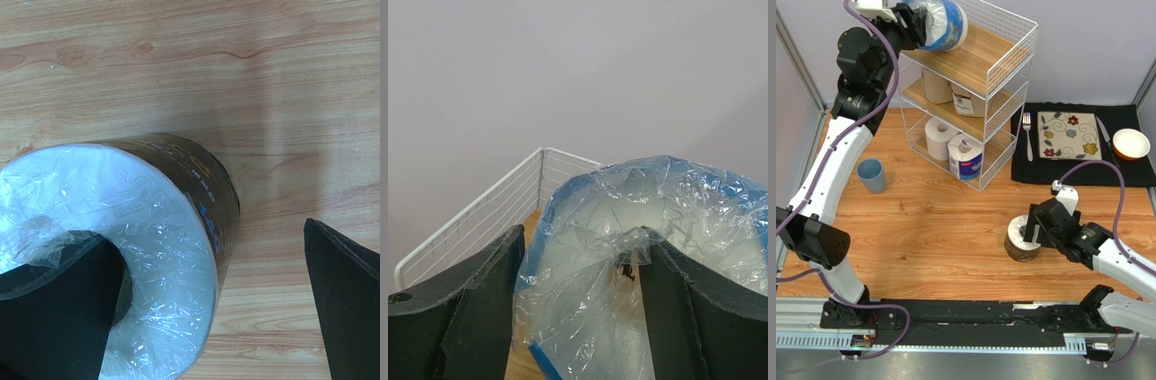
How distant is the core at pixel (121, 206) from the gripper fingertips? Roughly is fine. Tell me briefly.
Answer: Straight-line range from the fingertips to the core at pixel (121, 206): 52 mm.
